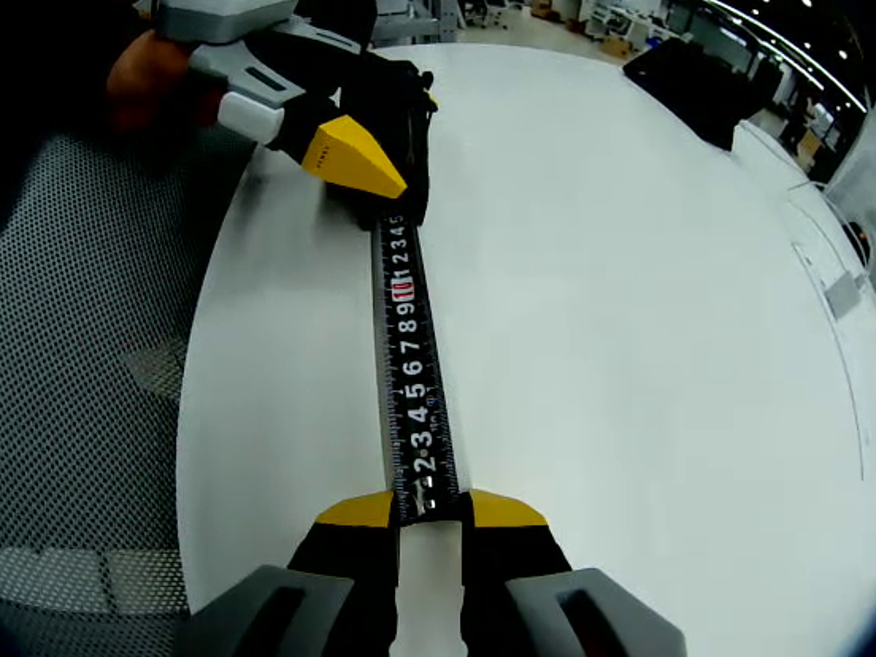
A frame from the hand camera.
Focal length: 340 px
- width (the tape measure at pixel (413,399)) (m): 0.024
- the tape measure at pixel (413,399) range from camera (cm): 12.1
